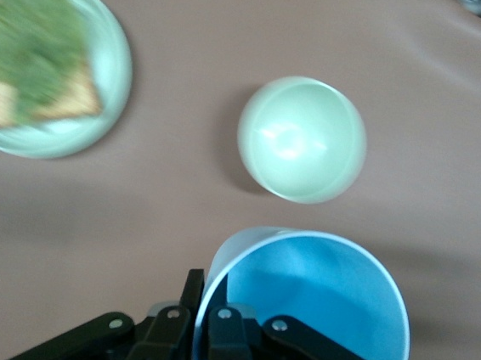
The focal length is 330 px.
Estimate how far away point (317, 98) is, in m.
0.380
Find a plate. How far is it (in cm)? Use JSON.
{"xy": [59, 138], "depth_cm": 37.2}
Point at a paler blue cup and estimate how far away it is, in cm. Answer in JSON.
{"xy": [314, 277], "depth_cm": 17.8}
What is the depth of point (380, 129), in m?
0.432
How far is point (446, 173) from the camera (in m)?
0.448
